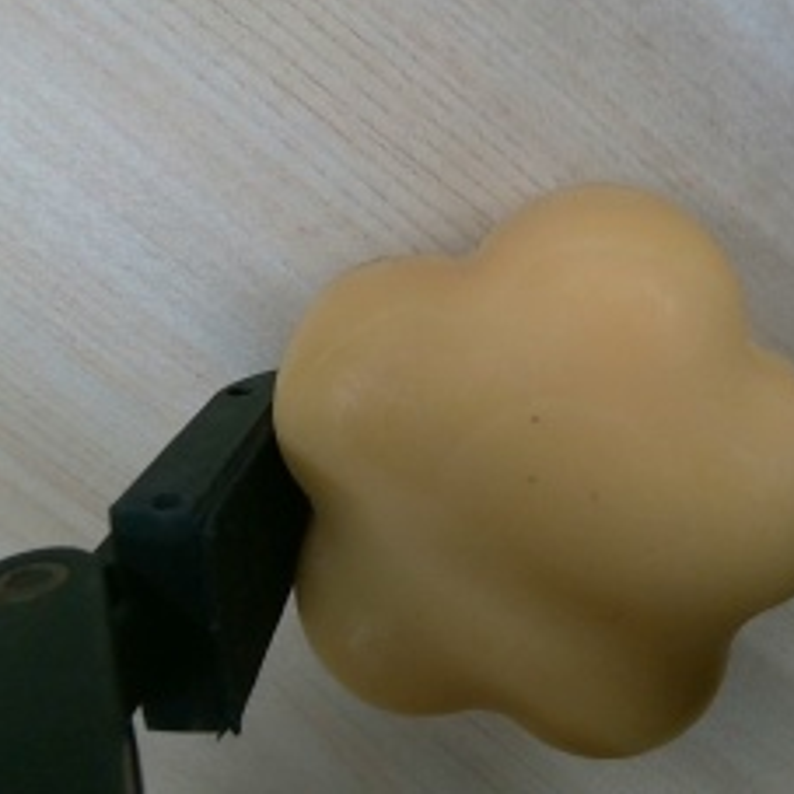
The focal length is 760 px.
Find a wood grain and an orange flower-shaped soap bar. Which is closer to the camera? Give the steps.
Wood grain: at (85, 148), depth ≈ 10.7 cm
Orange flower-shaped soap bar: at (571, 463), depth ≈ 7.1 cm
Comparison: 7.1 < 10.7
Closer: orange flower-shaped soap bar
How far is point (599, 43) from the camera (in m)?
0.10
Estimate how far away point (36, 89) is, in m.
0.11
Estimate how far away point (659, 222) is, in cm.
7.4
